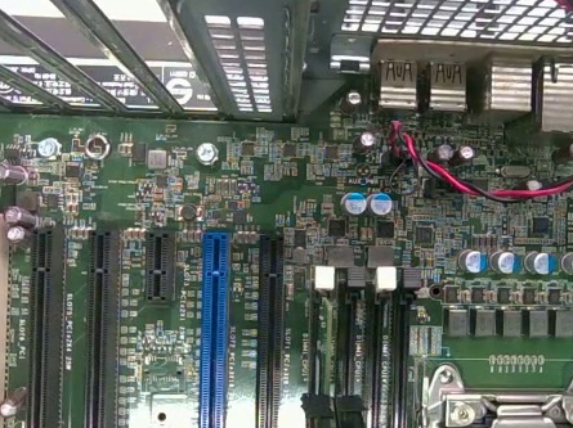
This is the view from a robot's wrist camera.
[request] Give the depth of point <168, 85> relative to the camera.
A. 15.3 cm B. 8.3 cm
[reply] A. 15.3 cm
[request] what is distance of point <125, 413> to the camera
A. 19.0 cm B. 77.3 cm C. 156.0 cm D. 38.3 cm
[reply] A. 19.0 cm
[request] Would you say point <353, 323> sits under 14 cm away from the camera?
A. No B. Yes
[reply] A. No
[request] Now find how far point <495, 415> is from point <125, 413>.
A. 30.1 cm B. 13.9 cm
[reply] B. 13.9 cm
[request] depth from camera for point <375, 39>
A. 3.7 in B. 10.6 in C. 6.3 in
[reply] C. 6.3 in
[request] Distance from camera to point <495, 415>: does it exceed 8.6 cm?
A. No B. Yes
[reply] B. Yes
